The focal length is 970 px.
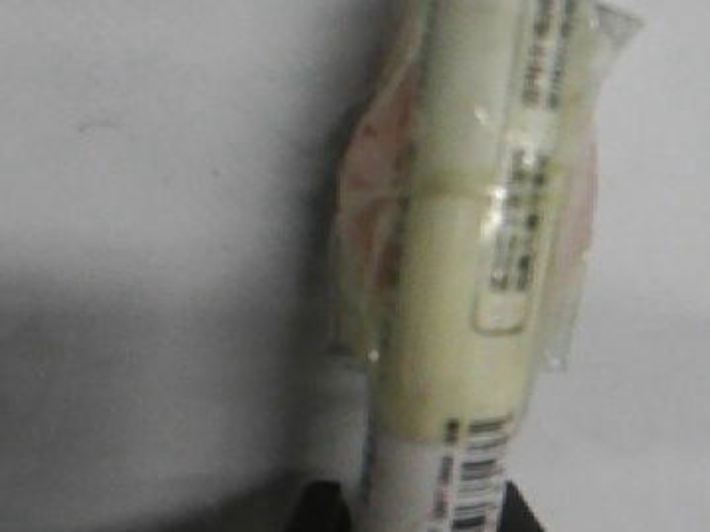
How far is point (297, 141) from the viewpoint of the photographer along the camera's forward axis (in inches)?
4.39

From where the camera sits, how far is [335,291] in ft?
0.327

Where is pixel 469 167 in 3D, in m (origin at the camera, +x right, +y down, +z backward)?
(0.010, -0.008, -0.081)

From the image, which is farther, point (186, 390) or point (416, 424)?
point (186, 390)

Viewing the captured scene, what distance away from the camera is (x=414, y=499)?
8.9cm

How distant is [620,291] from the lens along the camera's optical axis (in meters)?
0.125

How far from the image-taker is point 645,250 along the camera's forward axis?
123mm

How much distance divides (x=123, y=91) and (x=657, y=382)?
0.079 metres

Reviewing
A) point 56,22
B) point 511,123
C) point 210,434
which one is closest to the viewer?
point 511,123

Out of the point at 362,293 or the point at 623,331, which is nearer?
the point at 362,293

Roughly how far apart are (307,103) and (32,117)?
29 millimetres

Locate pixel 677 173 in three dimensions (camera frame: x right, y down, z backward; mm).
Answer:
(40, -12, -119)

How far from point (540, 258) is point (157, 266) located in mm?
51

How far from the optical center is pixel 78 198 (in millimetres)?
112

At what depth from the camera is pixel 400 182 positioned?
8.5 centimetres

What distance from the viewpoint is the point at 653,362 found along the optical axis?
5.13 inches

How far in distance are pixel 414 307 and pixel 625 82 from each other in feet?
0.152

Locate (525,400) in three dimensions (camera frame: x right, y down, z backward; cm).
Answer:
(1.6, 1.3, -9.1)

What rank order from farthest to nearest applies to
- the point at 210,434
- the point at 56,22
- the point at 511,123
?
the point at 210,434, the point at 56,22, the point at 511,123

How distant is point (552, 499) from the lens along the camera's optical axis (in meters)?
0.138

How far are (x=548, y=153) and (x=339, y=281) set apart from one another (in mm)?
27

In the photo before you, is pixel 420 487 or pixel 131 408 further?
pixel 131 408
